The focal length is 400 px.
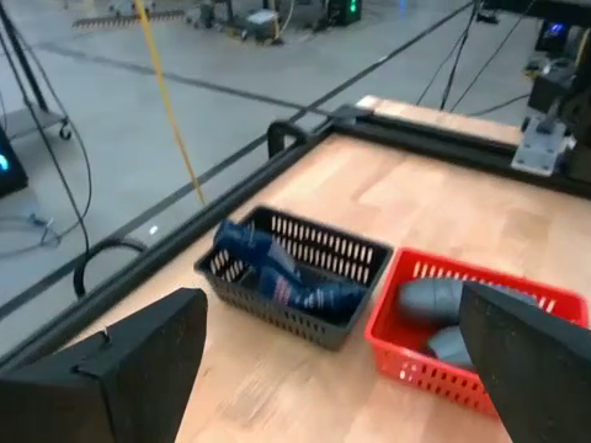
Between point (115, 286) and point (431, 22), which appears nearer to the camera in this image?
point (115, 286)

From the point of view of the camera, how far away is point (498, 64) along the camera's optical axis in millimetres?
3613

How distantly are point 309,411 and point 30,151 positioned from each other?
2960 millimetres

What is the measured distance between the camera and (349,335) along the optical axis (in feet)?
1.085

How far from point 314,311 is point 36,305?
161.9 centimetres

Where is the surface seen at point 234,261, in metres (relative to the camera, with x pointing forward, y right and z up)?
(0.411, -0.063, -0.041)

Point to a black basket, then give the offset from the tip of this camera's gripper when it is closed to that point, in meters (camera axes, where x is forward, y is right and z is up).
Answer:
(336,256), offset (0.301, 0.032, -0.016)

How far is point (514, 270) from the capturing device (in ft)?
1.392

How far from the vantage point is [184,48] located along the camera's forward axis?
172.29 inches

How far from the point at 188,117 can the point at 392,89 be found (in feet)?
5.425

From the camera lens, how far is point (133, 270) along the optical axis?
419 millimetres

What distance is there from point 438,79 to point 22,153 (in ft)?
10.609

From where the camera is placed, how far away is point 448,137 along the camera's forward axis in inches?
24.95

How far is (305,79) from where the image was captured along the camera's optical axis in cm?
353.8

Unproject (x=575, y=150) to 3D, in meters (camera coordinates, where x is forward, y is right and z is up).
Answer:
(0.514, 0.363, 0.092)

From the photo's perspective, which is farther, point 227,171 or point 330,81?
point 330,81

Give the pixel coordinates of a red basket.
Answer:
[421,351]

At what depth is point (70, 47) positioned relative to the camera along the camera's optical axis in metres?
4.458

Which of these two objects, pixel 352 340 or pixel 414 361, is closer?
pixel 414 361
